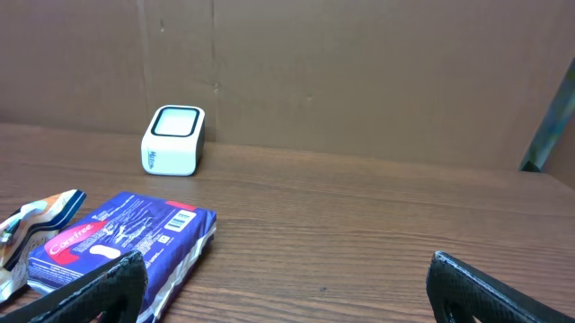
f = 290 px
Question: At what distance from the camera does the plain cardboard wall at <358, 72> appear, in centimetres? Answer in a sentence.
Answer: The distance between the lens and the plain cardboard wall at <358, 72> is 57.2cm.

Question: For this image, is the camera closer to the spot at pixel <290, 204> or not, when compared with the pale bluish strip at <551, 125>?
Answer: yes

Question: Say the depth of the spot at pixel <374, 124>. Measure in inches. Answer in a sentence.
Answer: The camera is separated from the spot at pixel <374, 124> by 24.2in.

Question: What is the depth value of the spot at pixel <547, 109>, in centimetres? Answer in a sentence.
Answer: The spot at pixel <547, 109> is at a depth of 58.4cm.

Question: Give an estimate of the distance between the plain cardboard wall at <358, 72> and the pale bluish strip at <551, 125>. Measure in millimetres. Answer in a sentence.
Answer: Measured point to point, the plain cardboard wall at <358, 72> and the pale bluish strip at <551, 125> are 417mm apart.

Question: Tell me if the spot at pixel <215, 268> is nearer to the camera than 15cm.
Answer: no

